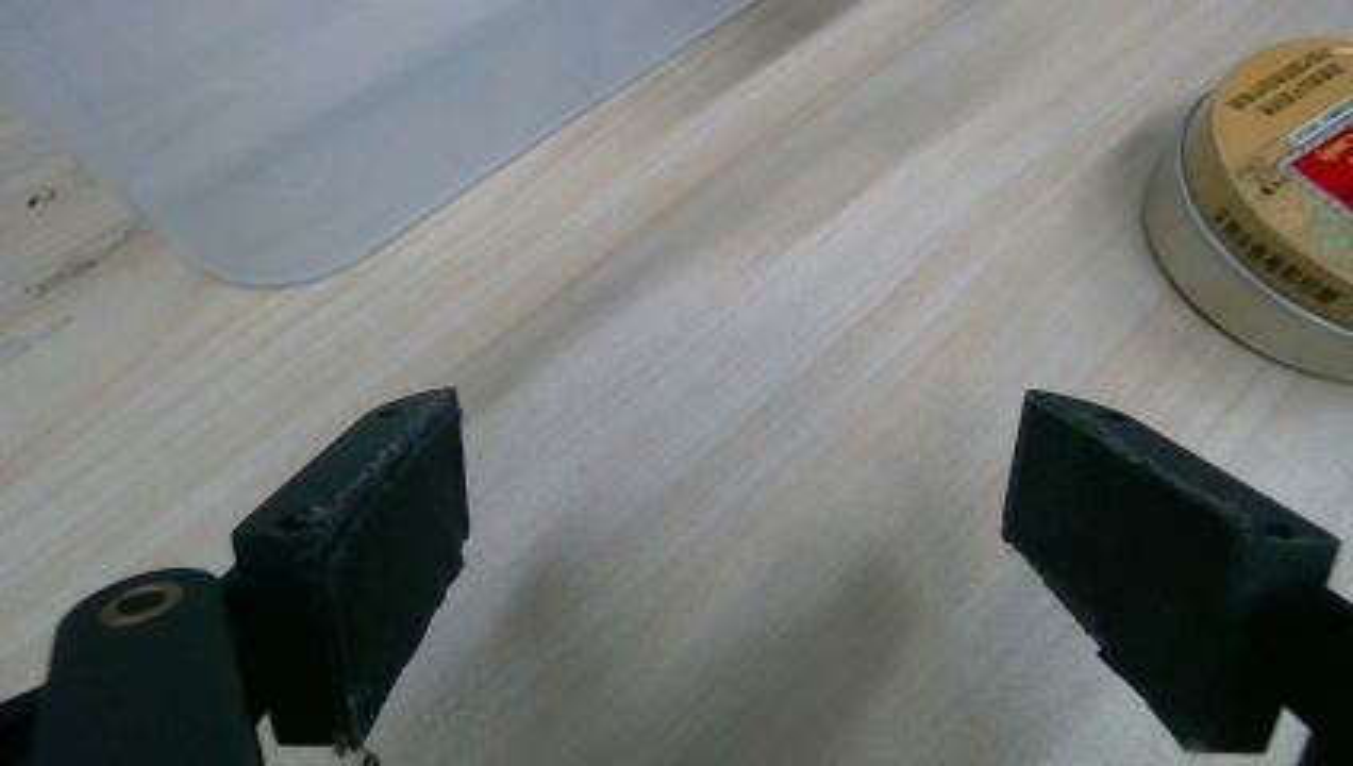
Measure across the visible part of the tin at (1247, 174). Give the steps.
Real size ~ 5.8 cm
Opposite edges: (1247, 59), (1247, 346)
Apparent size = 346 - 59 = 287 px
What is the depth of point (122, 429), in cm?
13.0
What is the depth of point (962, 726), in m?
0.109
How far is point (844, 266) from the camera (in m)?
0.146
